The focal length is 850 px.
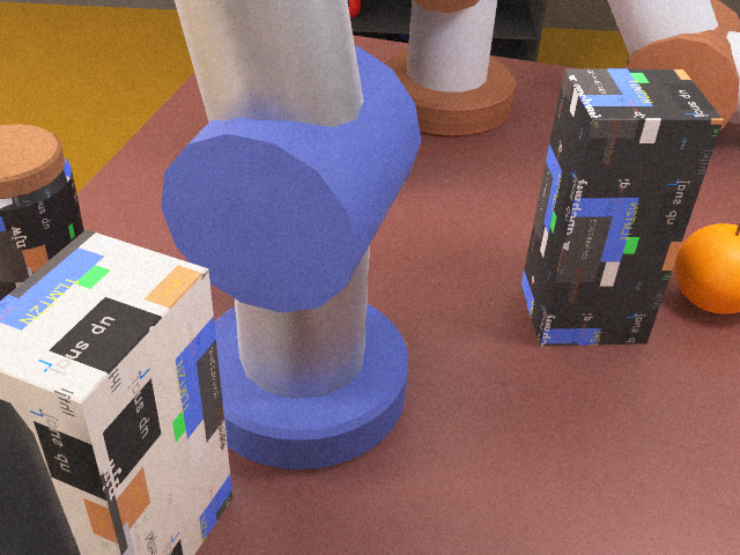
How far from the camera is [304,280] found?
1.380ft

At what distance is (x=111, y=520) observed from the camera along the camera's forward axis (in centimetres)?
36.6

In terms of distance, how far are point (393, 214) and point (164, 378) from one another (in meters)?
0.376

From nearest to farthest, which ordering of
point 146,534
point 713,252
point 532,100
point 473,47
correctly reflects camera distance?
point 146,534 < point 713,252 < point 473,47 < point 532,100

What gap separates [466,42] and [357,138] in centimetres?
41.8

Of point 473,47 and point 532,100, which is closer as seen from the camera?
point 473,47

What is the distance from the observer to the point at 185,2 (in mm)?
373

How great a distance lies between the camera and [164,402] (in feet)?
1.247

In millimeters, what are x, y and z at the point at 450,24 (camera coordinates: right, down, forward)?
(74, -232, 777)

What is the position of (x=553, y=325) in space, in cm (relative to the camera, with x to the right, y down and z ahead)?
(12.7, 3.3, 58.7)

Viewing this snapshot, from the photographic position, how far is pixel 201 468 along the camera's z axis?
0.438 m

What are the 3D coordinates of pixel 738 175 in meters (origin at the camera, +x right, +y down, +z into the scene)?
(0.344, -0.096, 0.790)

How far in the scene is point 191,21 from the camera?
0.377 metres

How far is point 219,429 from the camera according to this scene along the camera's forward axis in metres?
0.445

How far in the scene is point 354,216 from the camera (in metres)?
0.394

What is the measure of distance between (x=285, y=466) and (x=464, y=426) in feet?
0.388

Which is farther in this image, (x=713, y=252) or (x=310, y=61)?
(x=713, y=252)

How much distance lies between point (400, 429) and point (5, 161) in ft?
0.967

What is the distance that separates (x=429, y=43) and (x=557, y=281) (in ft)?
1.084

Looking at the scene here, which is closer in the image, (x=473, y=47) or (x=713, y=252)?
(x=713, y=252)

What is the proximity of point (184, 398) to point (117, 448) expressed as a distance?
50mm

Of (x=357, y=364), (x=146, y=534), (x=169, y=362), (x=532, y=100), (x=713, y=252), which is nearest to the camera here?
(x=169, y=362)

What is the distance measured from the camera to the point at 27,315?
35.3cm
